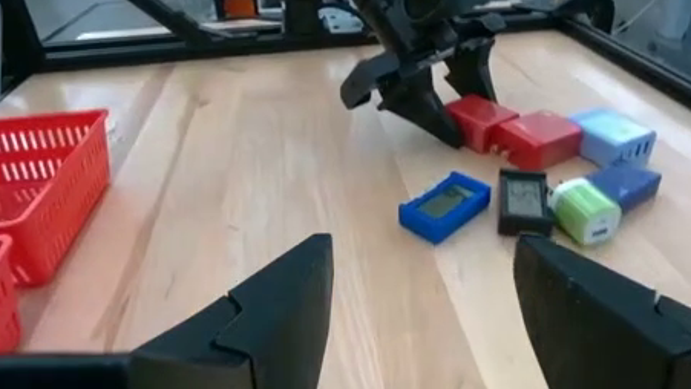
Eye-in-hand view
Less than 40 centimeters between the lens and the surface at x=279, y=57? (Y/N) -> N
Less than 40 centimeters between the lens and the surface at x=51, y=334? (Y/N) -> Y
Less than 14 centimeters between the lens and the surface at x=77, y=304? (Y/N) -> N
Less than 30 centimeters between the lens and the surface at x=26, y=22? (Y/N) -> N
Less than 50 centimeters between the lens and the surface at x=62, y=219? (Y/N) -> Y
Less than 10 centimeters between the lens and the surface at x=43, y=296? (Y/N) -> N
